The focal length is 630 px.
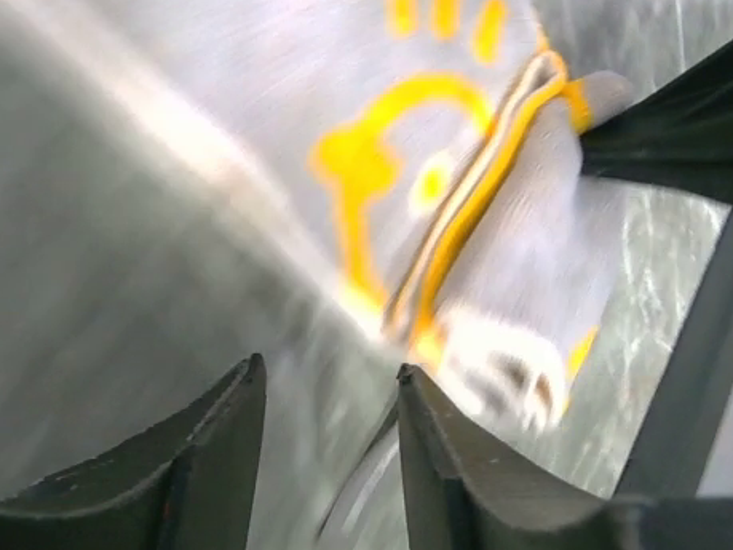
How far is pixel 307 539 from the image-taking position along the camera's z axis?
0.602 feet

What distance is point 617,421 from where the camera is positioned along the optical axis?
1.080 ft

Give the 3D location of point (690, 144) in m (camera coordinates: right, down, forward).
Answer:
(0.098, -0.039, 0.191)

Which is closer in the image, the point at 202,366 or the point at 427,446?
the point at 427,446

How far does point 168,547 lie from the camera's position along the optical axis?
0.239ft

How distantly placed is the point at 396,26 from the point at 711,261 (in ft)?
1.017

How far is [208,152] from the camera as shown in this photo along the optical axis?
144 mm

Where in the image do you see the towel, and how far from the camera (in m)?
(326, 61), 0.162 m

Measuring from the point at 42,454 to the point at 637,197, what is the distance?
0.284 m

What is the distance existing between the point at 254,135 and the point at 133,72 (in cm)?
3.2

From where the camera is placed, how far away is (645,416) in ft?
1.171

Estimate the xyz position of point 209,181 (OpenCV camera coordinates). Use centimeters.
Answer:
(-3.7, -2.2, 14.7)

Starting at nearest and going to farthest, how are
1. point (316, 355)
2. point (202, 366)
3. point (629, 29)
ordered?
point (202, 366) < point (316, 355) < point (629, 29)

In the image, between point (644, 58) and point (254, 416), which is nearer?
point (254, 416)

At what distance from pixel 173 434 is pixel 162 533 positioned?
0.026 m

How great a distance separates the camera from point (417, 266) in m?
0.191

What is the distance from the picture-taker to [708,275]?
395 mm

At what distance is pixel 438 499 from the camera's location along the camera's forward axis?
7.6 cm
